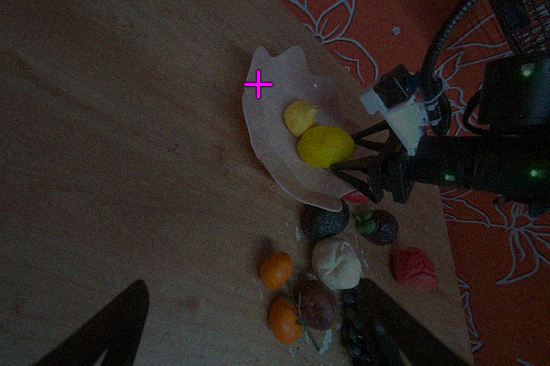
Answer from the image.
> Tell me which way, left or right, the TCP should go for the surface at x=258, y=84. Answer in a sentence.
The surface at x=258, y=84 is positioned to the gripper's right.
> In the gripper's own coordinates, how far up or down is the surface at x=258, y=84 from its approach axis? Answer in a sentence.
The up/down move of the end effector in its own frame that lines it up with the surface at x=258, y=84 is 5.0 centimetres up.
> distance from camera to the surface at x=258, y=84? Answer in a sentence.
The surface at x=258, y=84 is at a depth of 32.2 centimetres.
